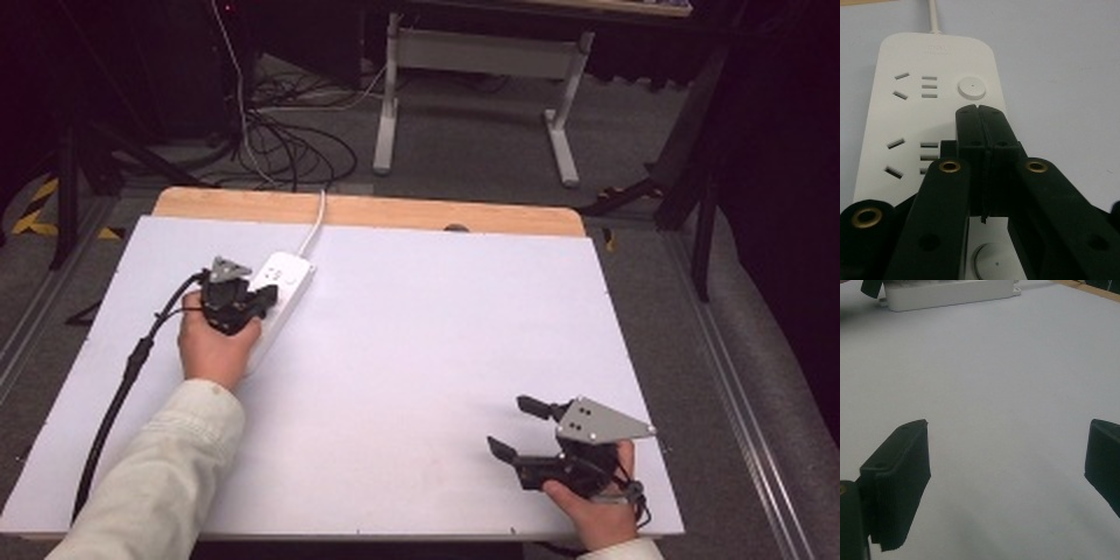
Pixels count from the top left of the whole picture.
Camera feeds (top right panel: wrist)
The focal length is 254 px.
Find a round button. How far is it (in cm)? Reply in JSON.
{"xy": [972, 89], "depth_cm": 13.0}
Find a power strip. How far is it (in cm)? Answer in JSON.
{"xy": [904, 123], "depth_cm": 11.5}
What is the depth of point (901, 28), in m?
0.21
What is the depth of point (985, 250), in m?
0.08
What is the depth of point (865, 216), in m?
0.06
